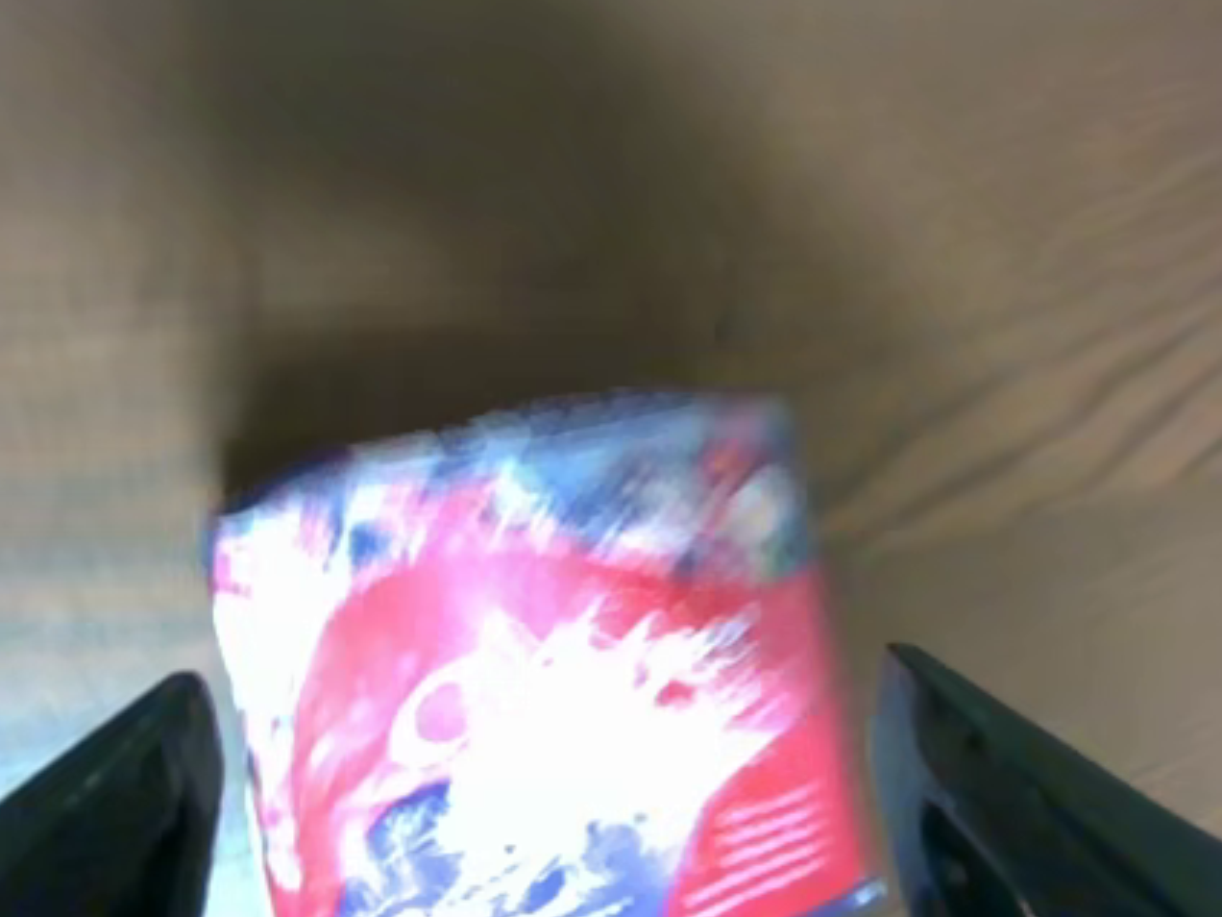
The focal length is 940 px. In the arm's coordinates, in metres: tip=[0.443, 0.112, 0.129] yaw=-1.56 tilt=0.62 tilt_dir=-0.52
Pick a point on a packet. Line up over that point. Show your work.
Packet: at (540, 765)
Going straight down, the gripper lands at: (380, 636)
Offset right in the picture ≈ 0.028 m
Offset up in the picture ≈ -0.023 m
Picture right, in the arm's axes = (cos(yaw), sin(yaw)) = (cos(-1.56), sin(-1.56)) = (0.011, -1.000)
Picture up, in the arm's axes = (-sin(yaw), cos(yaw)) = (1.000, 0.011)
Move = offset right × picture right + offset up × picture up = 0.028 × (0.011, -1.000) + (-0.023) × (1.000, 0.011) = (-0.023, -0.028) m
New position = tip + move = (0.443, 0.112) + (-0.023, -0.028) = (0.420, 0.084) m
Length of the move = √((-0.023)² + (-0.028)²) = 0.036 m
Lined up already (within 0.02 m)? 0.036 ≥ 0.02, so no
